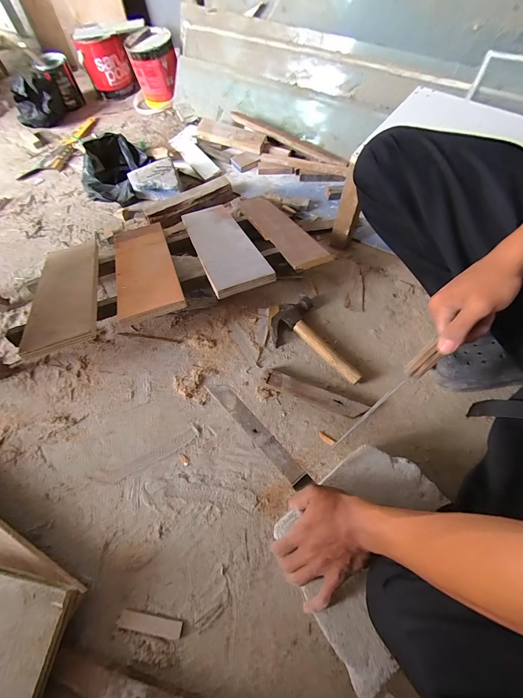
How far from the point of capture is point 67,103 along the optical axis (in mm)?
969

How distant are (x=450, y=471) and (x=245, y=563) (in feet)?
1.215

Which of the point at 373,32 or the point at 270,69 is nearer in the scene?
the point at 373,32

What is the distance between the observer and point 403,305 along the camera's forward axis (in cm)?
64.6

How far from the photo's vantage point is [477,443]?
50.8 cm

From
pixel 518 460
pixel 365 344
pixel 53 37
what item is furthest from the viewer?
pixel 53 37

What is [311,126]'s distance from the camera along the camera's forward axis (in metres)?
0.849

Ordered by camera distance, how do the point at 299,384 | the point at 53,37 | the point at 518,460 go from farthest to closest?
the point at 53,37 → the point at 299,384 → the point at 518,460

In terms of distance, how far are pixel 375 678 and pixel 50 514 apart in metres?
0.524

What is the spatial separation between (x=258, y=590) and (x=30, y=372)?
1.930 feet

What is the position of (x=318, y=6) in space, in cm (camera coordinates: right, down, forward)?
(15.3, -91.6, 76.2)

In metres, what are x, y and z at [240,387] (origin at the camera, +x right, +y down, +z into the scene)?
(-0.042, 0.077, 0.567)

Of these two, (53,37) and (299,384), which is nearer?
(299,384)

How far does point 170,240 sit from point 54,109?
717mm

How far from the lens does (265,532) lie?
45.9 centimetres

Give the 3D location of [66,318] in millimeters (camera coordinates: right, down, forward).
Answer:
(-330, -51, 482)

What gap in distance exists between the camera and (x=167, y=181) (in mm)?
732

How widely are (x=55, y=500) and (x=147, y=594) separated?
0.221m

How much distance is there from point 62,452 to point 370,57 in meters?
1.183

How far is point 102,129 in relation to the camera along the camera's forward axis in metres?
0.959

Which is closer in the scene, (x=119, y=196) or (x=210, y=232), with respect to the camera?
(x=210, y=232)

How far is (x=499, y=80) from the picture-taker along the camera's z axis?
2.143 ft

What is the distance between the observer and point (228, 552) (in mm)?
452
